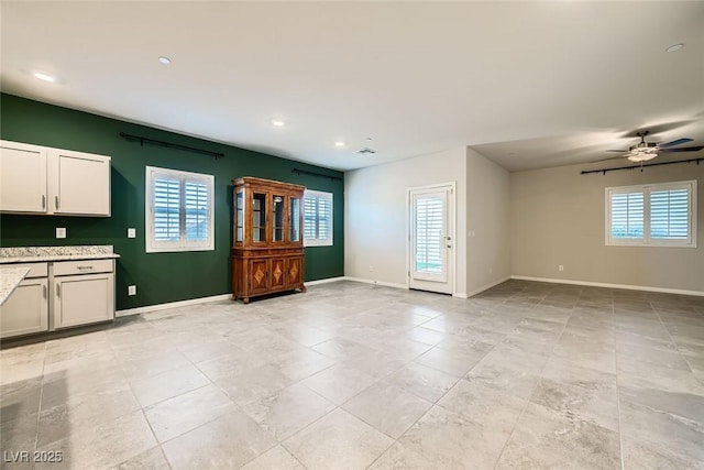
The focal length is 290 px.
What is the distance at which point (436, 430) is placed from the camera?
68.9 inches

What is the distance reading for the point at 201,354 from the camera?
284cm

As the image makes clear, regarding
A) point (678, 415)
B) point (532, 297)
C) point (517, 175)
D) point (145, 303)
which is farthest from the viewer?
point (517, 175)

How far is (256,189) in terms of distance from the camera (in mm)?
5113

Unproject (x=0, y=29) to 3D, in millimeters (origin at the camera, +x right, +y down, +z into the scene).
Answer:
(-2760, -1615, 2266)

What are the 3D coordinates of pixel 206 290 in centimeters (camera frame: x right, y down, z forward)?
(-252, 95, 498)

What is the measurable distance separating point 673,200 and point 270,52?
7.84m

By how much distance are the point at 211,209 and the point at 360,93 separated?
3305 millimetres

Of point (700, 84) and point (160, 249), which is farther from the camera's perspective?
point (160, 249)

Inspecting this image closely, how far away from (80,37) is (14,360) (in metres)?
2.96

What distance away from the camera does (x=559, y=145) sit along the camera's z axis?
5203mm

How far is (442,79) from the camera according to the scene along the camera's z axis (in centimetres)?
297

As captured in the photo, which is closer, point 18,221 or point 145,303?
point 18,221

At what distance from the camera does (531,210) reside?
7297mm

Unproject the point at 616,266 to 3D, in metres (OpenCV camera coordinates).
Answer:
(5.77, 0.70, 6.29)

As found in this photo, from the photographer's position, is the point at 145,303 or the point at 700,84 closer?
the point at 700,84

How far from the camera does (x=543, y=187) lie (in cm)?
712

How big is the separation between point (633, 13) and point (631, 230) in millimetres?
5833

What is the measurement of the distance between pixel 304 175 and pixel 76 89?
391 cm

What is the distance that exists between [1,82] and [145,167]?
1532 mm

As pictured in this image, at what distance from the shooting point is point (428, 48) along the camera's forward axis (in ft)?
8.13

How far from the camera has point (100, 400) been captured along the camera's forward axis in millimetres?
2066

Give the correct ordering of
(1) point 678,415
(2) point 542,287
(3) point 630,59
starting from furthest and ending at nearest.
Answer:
(2) point 542,287 → (3) point 630,59 → (1) point 678,415
